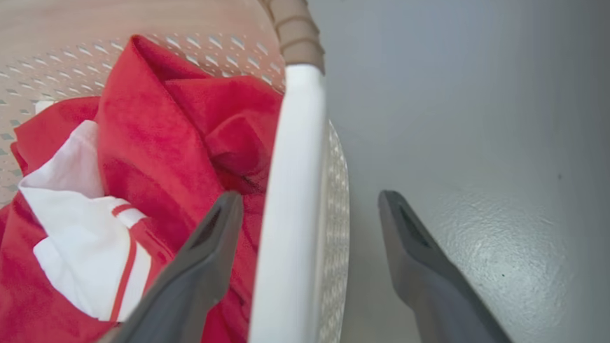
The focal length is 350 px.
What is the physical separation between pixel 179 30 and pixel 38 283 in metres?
0.170

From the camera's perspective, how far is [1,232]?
21.6 cm

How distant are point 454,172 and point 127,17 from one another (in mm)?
204

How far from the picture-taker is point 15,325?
18.3 centimetres

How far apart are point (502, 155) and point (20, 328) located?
11.76 inches

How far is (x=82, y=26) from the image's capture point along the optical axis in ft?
0.590

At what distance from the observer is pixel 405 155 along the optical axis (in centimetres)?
21.6

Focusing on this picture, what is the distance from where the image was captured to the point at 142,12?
16.3 centimetres

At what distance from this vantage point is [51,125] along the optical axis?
209 mm

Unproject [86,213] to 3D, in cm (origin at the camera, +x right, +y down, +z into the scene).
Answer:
(-10.4, 2.0, 15.8)

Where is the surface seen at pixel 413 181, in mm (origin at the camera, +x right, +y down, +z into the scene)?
(68, 6, 216)

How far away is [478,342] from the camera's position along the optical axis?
0.208 feet

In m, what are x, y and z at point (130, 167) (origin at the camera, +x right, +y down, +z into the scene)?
(-0.081, -0.002, 0.155)

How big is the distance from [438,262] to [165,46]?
0.548ft

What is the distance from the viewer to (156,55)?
17.1 centimetres

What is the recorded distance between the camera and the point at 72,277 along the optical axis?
0.534ft
